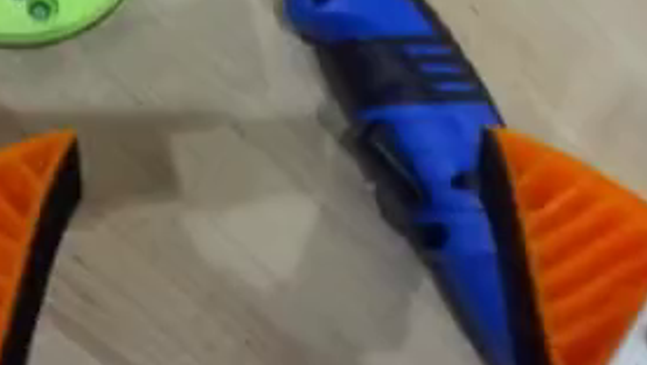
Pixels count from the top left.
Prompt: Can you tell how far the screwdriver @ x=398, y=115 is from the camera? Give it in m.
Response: About 0.296m.

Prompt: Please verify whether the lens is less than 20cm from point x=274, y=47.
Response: Nope.

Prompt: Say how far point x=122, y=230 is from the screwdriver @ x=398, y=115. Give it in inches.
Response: About 4.1in.

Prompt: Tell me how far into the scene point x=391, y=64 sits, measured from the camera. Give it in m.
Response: About 0.295m.

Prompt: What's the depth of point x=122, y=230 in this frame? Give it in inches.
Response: About 11.6in.

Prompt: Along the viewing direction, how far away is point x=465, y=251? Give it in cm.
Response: About 30.3cm.

